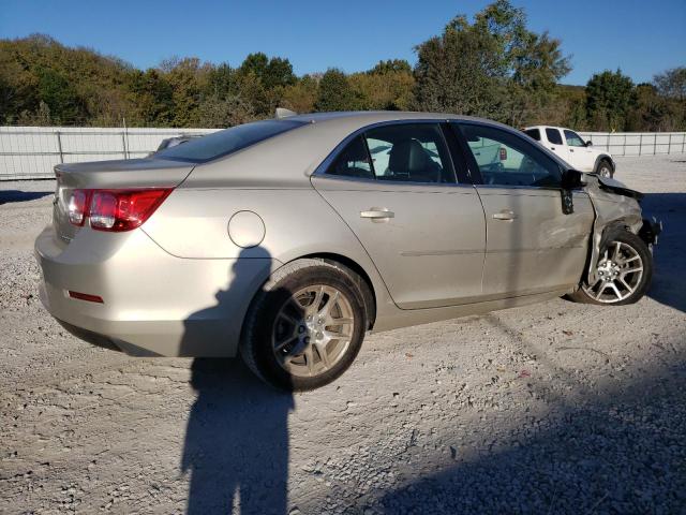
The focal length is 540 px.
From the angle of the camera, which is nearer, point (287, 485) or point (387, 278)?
point (287, 485)

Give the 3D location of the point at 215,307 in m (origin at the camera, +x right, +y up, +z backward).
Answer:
(-0.65, -0.25, -2.73)

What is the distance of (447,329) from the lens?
13.4ft

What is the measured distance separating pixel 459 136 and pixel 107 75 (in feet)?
148

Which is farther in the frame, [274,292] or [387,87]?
[387,87]

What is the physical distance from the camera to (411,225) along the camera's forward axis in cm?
327

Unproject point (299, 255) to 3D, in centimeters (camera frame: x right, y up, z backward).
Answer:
(-23, 1, -289)

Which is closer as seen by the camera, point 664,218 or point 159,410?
point 159,410

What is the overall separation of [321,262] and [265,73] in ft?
176

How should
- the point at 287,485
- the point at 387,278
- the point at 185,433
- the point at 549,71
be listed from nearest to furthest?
the point at 287,485, the point at 185,433, the point at 387,278, the point at 549,71

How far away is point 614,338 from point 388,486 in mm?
2432

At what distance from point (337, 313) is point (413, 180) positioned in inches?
39.0

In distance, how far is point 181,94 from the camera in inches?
1538

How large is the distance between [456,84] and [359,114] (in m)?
34.3

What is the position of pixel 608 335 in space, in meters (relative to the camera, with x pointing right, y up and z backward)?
(1.96, -0.57, -3.96)

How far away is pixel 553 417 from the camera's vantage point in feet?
9.18

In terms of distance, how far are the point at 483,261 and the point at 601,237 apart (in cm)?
134

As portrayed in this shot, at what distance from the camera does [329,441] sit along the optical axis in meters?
2.62

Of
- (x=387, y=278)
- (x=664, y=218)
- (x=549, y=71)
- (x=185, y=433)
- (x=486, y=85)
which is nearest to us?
(x=185, y=433)

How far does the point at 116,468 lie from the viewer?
7.94 ft

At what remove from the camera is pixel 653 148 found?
124 ft

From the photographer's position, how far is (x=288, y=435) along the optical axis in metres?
2.68

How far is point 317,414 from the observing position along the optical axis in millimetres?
2869
